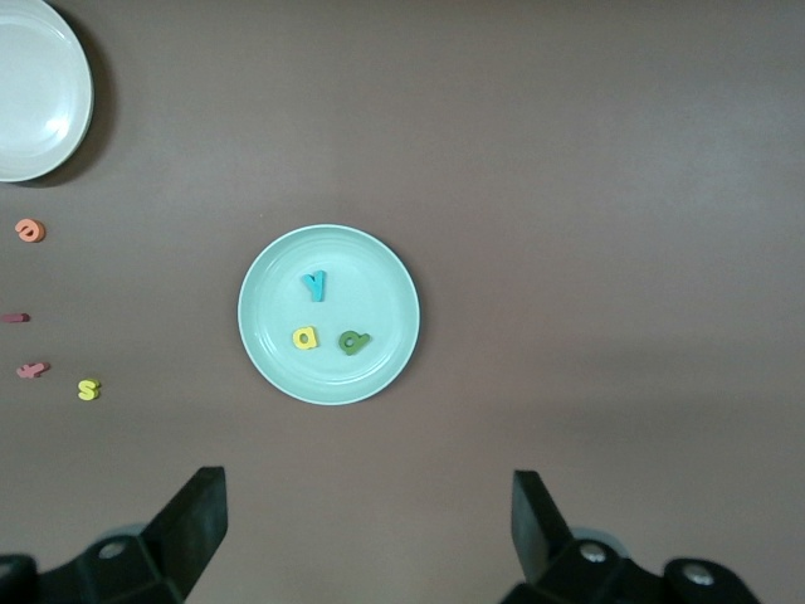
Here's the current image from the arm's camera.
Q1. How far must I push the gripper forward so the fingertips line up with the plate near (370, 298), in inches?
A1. 15.2

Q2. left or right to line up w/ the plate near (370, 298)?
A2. left

